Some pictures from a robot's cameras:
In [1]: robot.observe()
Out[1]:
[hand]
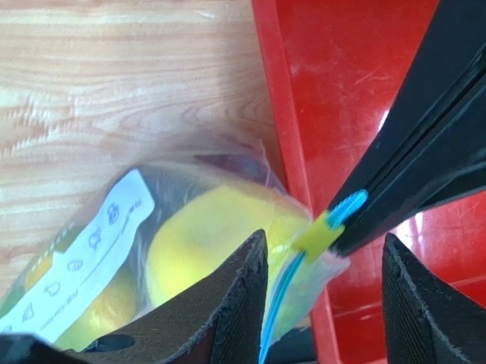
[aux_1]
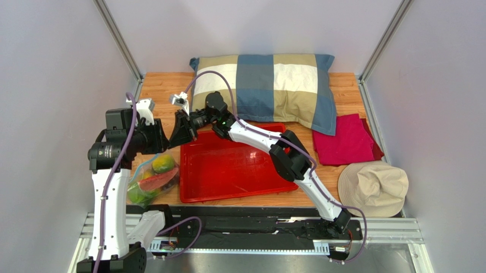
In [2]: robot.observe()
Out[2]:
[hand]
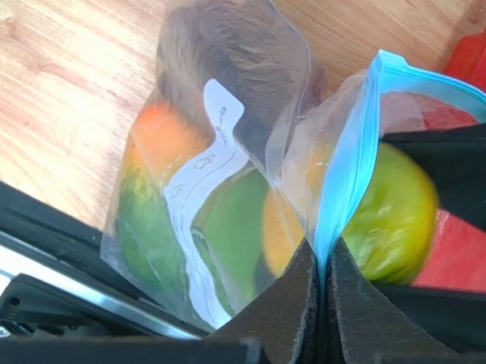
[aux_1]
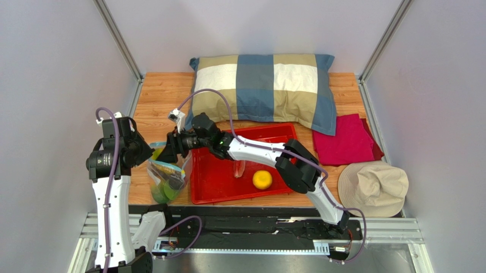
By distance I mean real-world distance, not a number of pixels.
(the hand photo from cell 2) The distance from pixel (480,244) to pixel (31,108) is 33.0 centimetres.
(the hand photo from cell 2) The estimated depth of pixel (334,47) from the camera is 36.6 centimetres.
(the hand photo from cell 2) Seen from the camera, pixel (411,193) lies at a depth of 17.1 centimetres.
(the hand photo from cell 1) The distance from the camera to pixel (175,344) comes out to 7.7 centimetres.
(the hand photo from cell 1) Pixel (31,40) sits 38.0 centimetres from the camera.
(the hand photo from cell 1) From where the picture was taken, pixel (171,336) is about 8.1 centimetres away.
